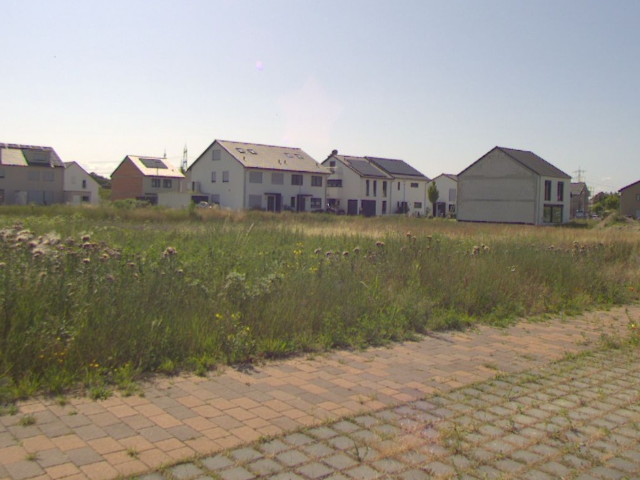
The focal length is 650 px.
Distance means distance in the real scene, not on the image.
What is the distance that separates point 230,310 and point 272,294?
0.72 m

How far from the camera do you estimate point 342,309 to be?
707 centimetres

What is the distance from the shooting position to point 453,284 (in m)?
8.50

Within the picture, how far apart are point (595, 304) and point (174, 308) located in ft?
21.5

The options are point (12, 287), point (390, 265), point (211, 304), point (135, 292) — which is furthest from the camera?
point (390, 265)

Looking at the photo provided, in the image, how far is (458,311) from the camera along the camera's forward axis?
25.6 feet

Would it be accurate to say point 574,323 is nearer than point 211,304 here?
No

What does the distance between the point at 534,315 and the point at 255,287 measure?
4.05 m

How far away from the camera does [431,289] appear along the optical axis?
330 inches

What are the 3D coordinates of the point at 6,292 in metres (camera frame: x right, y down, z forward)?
(-2.56, 0.41, 5.30)

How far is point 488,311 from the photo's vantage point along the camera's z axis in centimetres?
848

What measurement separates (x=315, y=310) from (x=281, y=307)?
0.45m

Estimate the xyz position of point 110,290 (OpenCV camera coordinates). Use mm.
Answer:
(-1816, 418, 5614)

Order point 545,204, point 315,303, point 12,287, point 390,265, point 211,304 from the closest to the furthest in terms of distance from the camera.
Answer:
point 12,287, point 211,304, point 315,303, point 390,265, point 545,204

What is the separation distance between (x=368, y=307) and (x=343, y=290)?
342 millimetres

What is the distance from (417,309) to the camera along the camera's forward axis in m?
7.73

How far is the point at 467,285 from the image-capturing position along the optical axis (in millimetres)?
8604

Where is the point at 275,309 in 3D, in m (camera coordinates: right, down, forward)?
(-0.44, 0.66, 6.47)

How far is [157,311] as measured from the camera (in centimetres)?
588

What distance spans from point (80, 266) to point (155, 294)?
2.77ft

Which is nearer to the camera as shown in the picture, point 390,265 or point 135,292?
point 135,292

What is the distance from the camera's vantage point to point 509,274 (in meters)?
9.62

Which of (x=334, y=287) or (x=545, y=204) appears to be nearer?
(x=334, y=287)
